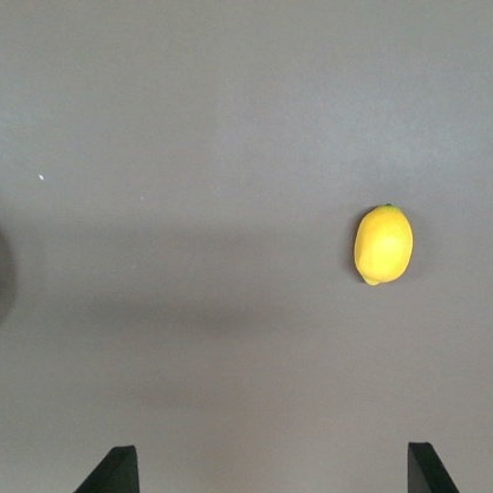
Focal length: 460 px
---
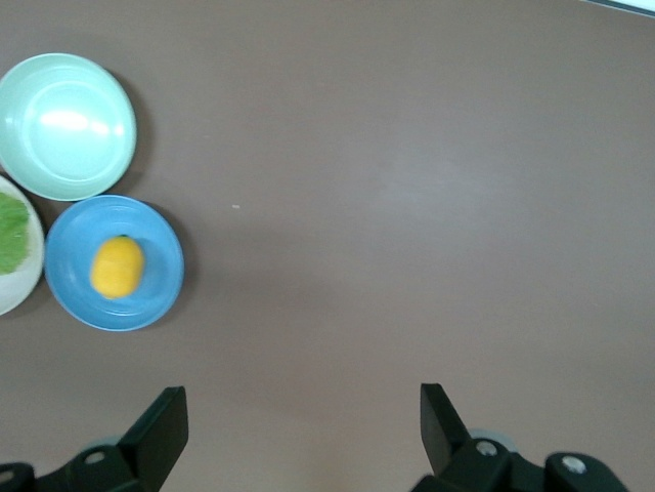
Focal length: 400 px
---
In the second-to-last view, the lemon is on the right.
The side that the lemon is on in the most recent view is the left.
